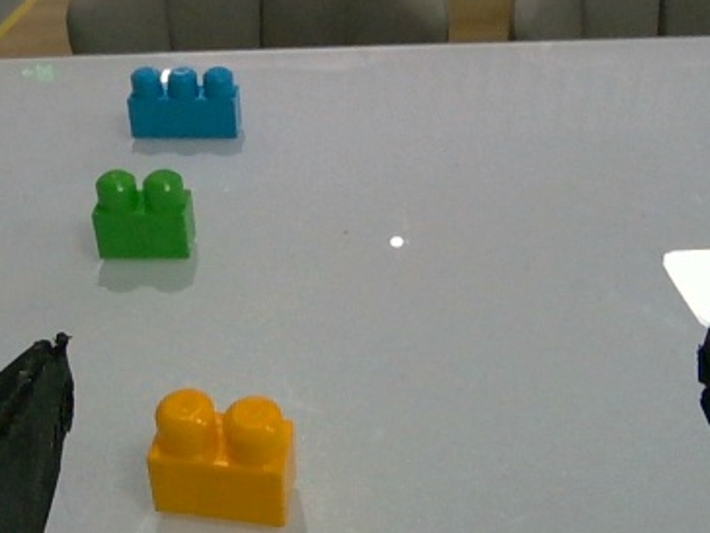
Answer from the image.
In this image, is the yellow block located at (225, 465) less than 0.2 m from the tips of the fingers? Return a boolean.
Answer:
False
